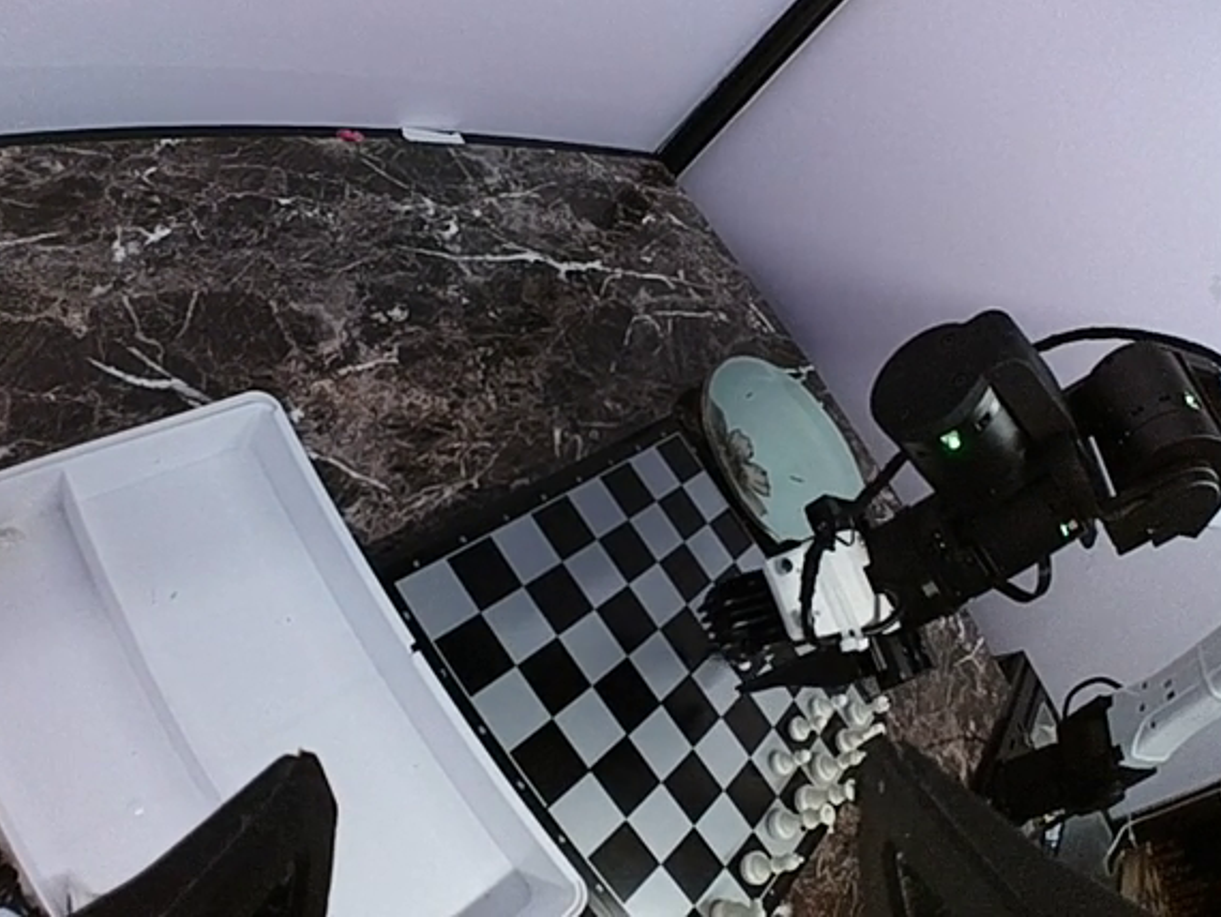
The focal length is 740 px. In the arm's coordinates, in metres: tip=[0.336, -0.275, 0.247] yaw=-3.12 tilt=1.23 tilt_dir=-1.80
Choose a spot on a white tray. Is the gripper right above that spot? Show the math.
White tray: pixel (172, 622)
Where the gripper would land: (266, 864)
Error right in the picture: about -0.058 m
Error up in the picture: about 0.090 m
Picture right, in the arm's axes = (cos(yaw), sin(yaw)) = (cos(-3.12), sin(-3.12)) = (-1.000, -0.022)
Picture up, in the arm's axes = (-sin(yaw), cos(yaw)) = (0.022, -1.000)
Move = error right * picture right + error up * picture up = -0.058 * (-1.000, -0.022) + 0.090 * (0.022, -1.000) = (0.060, -0.089) m
Target = tip + move = (0.336, -0.275) + (0.060, -0.089) = (0.396, -0.364) m
Length of the move = sqrt(0.060^2 + (-0.089)^2) = 0.107 m
Lined up (within 0.02 m)? 0.107 >= 0.02, so no
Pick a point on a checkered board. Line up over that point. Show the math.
Checkered board: pixel (558, 626)
Where the gripper would land: (266, 864)
Error right in the picture: about 0.126 m
Error up in the picture: about 0.140 m
Picture right, in the arm's axes = (cos(yaw), sin(yaw)) = (cos(-3.12), sin(-3.12)) = (-1.000, -0.022)
Picture up, in the arm's axes = (-sin(yaw), cos(yaw)) = (0.022, -1.000)
Move = error right * picture right + error up * picture up = 0.126 * (-1.000, -0.022) + 0.140 * (0.022, -1.000) = (-0.123, -0.143) m
Target = tip + move = (0.336, -0.275) + (-0.123, -0.143) = (0.213, -0.418) m
Length of the move = sqrt((-0.123)^2 + (-0.143)^2) = 0.189 m
Already lined up (within 0.02 m)? 0.189 >= 0.02, so no
